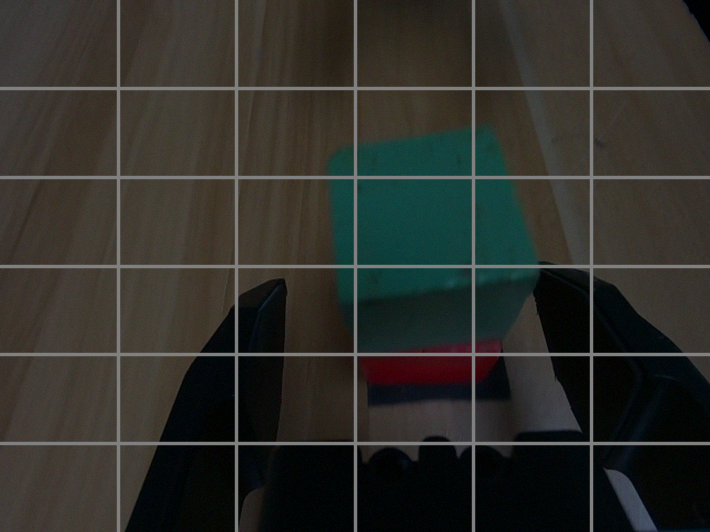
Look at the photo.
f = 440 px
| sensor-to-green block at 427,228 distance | 0.090 m. |
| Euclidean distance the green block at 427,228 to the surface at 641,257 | 0.120 m. |
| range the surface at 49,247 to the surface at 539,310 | 0.209 m. |
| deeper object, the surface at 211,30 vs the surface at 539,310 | The surface at 211,30. |
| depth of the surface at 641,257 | 0.165 m. |
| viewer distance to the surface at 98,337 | 0.176 m. |
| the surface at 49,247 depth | 0.200 m. |
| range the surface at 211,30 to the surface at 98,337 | 0.190 m. |
